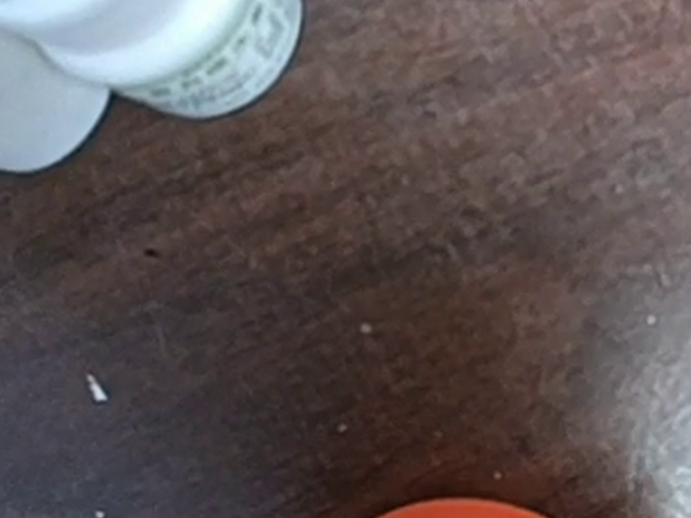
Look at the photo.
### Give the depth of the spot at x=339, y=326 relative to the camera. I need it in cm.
approximately 11.3 cm

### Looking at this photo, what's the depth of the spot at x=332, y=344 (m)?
approximately 0.113 m

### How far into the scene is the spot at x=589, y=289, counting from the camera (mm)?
approximately 107 mm

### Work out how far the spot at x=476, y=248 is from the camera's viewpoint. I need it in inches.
approximately 4.3 in

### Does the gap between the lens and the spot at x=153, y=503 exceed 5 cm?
yes

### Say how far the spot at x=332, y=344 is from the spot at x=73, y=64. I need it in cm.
approximately 5.6 cm

